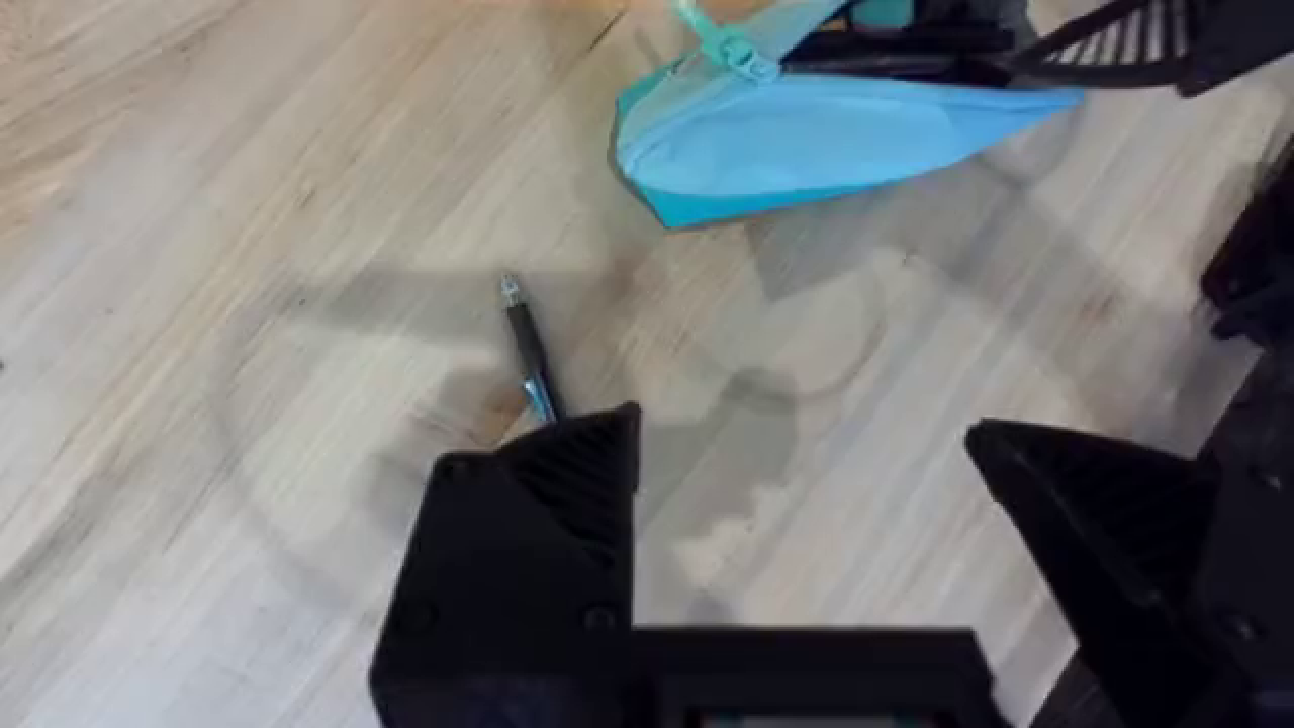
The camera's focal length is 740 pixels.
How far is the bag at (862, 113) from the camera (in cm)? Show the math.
Real size ≈ 20.7 cm
Edges: (619, 113), (1052, 113)
Size in the image = 1052 - 619 = 433 px
Depth = focal length * real size / size in the image = 740 * 20.7 / 433 = 35.4 cm
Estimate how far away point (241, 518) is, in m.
0.35
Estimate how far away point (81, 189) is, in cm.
33.8
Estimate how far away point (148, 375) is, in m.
0.34
